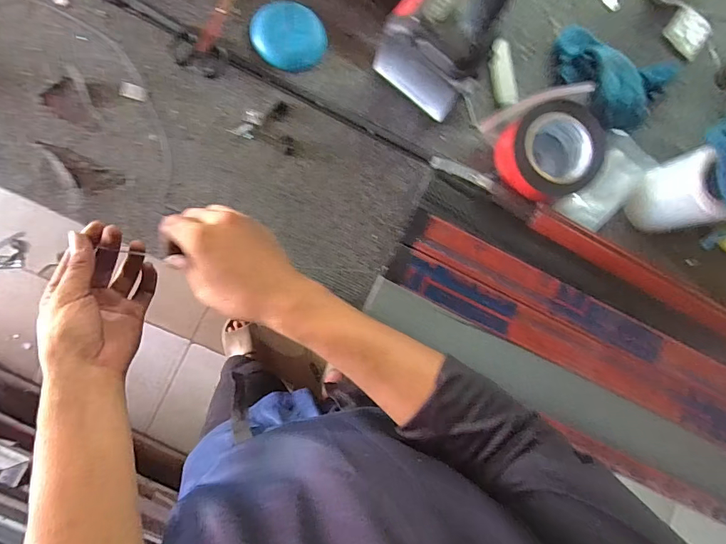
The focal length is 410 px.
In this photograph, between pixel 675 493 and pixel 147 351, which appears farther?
pixel 147 351

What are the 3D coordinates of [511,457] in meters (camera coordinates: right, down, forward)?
(0.122, 0.152, 0.333)

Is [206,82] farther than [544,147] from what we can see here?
No

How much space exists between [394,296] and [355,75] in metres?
0.286

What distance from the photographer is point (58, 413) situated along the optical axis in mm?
341

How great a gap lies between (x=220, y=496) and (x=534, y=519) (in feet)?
0.821

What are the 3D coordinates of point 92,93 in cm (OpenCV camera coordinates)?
(-31.5, -20.9, 47.7)

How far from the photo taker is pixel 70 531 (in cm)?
32.2

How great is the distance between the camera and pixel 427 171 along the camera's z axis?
1.687 feet

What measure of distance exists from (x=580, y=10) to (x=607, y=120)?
196mm

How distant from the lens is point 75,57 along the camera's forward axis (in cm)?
47.4

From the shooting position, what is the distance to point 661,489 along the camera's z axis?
529 mm

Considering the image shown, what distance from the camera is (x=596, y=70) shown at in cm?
49.9

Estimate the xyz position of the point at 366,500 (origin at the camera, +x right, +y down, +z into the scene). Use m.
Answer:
(0.003, 0.154, 0.273)

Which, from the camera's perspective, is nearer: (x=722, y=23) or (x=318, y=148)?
(x=318, y=148)

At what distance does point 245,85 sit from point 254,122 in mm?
47

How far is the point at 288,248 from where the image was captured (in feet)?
1.654

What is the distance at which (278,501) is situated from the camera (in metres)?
0.319

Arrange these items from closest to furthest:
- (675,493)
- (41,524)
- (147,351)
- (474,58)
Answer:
(41,524) < (474,58) < (675,493) < (147,351)

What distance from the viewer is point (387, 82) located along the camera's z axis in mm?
518

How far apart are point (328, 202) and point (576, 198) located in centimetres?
33.4

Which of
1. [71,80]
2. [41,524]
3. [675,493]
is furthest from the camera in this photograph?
[675,493]

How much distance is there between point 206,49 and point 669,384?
731 millimetres
